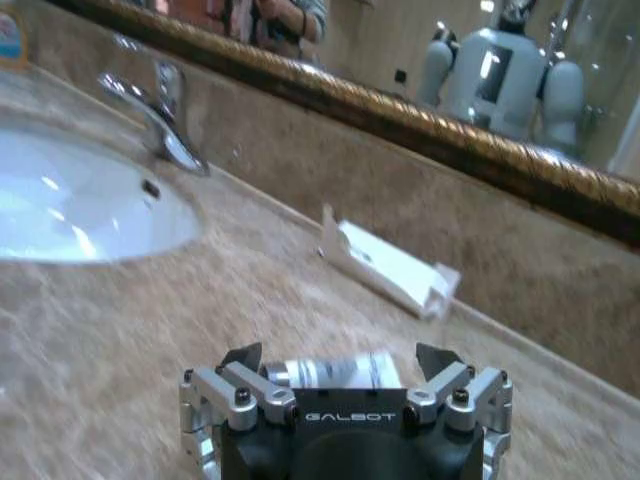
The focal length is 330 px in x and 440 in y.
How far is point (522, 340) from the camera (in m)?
0.433
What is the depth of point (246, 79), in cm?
57.7
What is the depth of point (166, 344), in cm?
22.3
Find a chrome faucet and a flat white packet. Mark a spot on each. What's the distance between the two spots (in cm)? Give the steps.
Chrome faucet: at (160, 116), depth: about 52.0 cm
Flat white packet: at (391, 265), depth: about 40.2 cm
Offset in the image plane: about 38.6 cm
Depth offset = 52.0 - 40.2 = 11.8 cm
Distance = sqrt(offset in the image plane^2 + depth offset^2) = sqrt(38.6^2 + 11.8^2) = 40.4 cm
